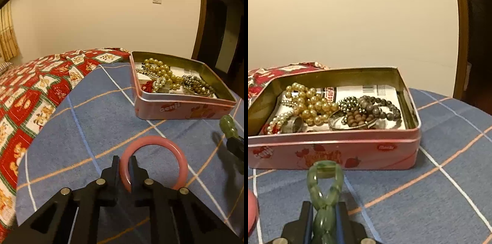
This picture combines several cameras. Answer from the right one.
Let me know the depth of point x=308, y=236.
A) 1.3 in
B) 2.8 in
B

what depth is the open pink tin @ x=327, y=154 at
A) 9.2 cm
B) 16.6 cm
B

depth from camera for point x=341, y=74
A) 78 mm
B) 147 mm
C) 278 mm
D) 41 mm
C

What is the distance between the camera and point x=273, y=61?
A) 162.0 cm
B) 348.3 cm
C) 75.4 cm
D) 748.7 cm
A

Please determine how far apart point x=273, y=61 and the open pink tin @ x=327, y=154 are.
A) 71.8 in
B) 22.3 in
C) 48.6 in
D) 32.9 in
A

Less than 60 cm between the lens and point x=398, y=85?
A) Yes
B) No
A

